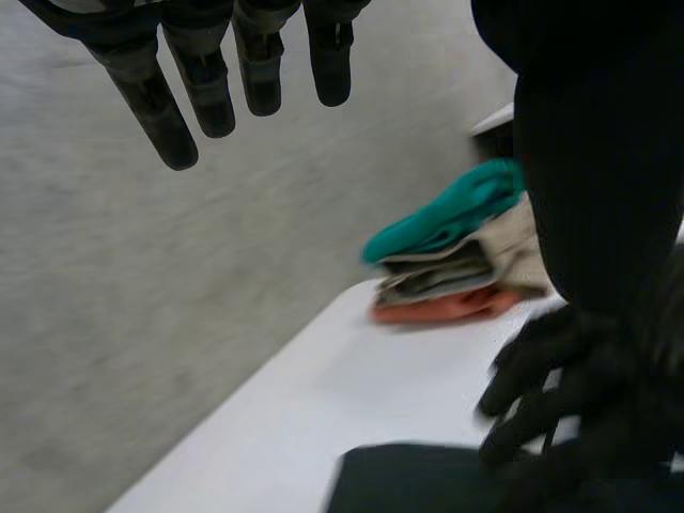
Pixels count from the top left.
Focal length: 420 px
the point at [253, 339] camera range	754 mm
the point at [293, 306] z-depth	835 mm
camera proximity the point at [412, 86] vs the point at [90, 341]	the point at [90, 341]
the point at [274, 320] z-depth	795 mm
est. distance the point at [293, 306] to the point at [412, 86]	911 mm
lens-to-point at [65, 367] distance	538 mm
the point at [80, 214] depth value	584 mm
